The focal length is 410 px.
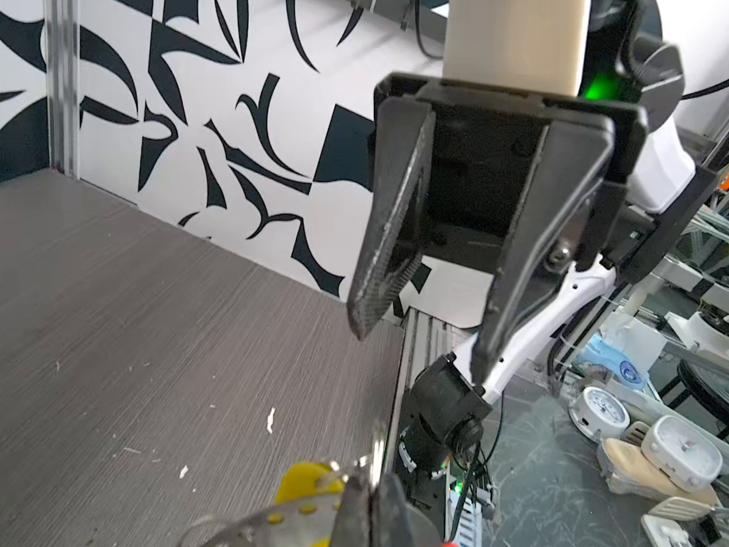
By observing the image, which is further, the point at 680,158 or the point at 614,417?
the point at 614,417

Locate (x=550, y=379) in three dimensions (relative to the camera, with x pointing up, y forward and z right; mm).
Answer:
(-187, 772, 353)

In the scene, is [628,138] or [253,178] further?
[253,178]

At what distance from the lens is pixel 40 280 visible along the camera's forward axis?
0.554m

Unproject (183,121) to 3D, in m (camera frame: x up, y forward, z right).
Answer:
(0.257, 0.738, -0.325)

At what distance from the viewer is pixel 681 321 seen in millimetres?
1148

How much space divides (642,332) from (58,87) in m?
1.174

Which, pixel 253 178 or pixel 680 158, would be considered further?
pixel 253 178

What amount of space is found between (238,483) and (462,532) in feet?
0.861

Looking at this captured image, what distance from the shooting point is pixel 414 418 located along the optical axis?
0.503 metres

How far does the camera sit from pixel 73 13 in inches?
26.94

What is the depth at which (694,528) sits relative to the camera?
0.602 m

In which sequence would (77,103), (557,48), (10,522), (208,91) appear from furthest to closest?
(77,103) → (208,91) → (10,522) → (557,48)

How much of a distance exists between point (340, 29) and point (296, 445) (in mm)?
560

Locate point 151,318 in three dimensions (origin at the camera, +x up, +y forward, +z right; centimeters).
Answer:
(-5.8, 57.2, -29.4)

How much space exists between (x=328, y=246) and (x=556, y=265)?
648 mm

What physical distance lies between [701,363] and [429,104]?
1.338 m

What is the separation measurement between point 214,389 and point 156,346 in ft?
0.319

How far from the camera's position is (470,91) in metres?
0.150

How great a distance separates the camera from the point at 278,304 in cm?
69.1

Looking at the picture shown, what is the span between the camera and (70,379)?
464 millimetres

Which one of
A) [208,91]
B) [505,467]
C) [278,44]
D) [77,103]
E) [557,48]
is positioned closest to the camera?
[557,48]

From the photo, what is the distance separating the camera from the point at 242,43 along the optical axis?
66.2cm
